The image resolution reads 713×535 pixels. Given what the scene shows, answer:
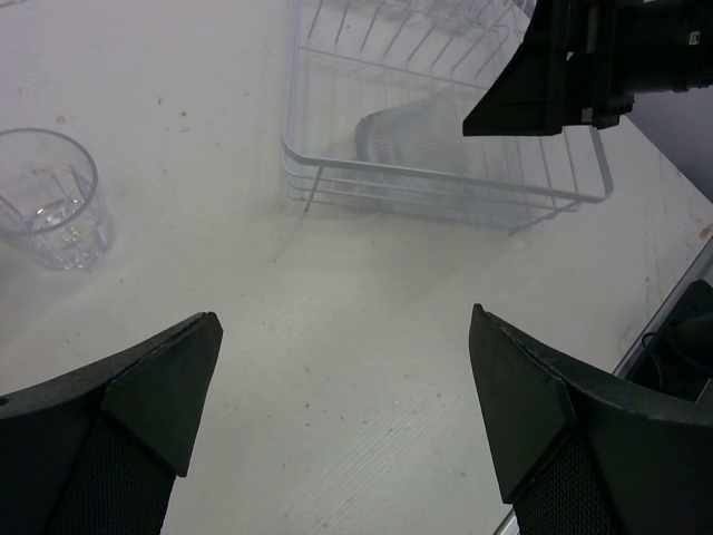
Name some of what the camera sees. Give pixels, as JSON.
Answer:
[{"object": "clear tumbler", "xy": [50, 200]}]

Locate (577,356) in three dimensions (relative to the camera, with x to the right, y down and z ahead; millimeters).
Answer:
(229, 91, 461)

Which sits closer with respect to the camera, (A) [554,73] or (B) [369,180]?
(A) [554,73]

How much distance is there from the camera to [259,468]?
1.127ft

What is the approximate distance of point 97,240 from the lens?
1.132ft

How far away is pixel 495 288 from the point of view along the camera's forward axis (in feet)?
1.52

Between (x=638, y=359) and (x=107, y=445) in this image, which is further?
(x=638, y=359)

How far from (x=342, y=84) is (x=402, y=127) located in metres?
0.09

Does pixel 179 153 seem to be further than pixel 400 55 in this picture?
No

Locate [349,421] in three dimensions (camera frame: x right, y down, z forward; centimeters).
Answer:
(-1.2, 13.0, 37.5)

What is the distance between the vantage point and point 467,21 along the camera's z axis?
60.1cm

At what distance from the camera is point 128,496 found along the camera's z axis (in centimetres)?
9.4

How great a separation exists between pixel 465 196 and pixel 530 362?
0.41 metres

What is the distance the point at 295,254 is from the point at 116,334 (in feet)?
0.54

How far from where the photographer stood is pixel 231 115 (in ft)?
1.48

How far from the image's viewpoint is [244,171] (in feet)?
1.42

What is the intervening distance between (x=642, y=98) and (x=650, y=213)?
19.9 centimetres

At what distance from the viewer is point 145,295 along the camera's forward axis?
36.7 cm
